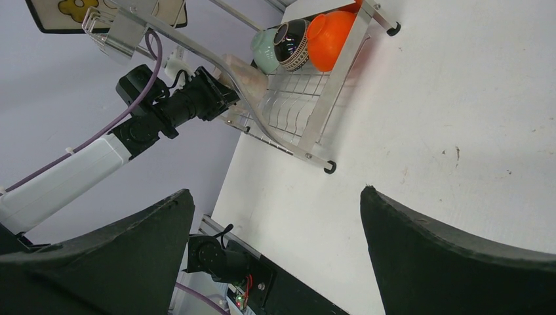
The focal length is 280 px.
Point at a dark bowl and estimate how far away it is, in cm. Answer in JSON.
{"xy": [290, 39], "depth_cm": 57.2}
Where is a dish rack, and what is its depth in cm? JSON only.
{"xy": [284, 121], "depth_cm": 66.0}
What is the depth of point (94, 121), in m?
0.685
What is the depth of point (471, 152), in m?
0.321
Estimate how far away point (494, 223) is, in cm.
28.1
